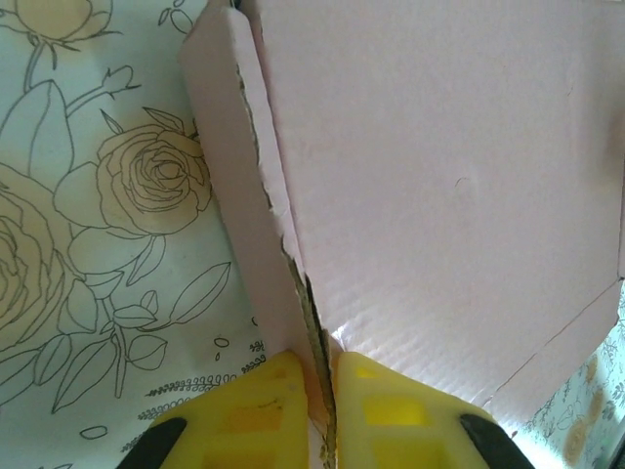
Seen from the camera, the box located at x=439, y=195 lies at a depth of 10.7 cm.
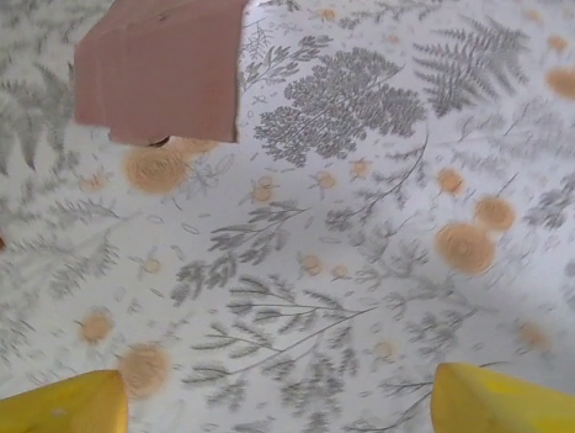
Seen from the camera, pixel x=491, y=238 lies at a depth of 33.5 cm.
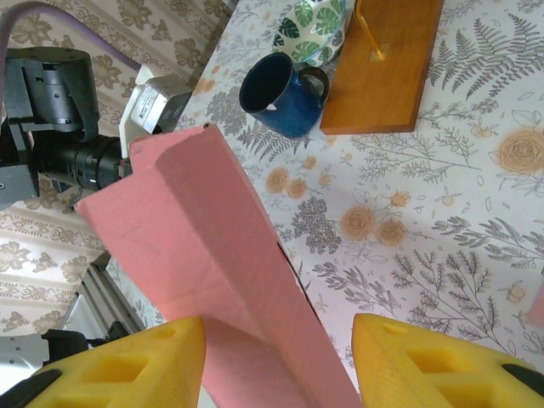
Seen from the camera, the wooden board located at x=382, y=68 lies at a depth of 40.7 cm.
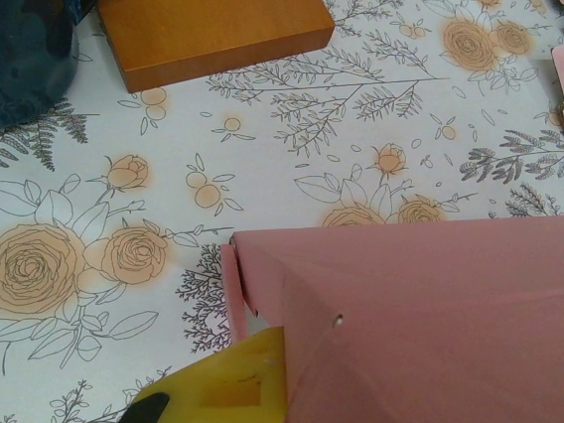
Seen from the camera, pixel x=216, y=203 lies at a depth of 19.0 cm.
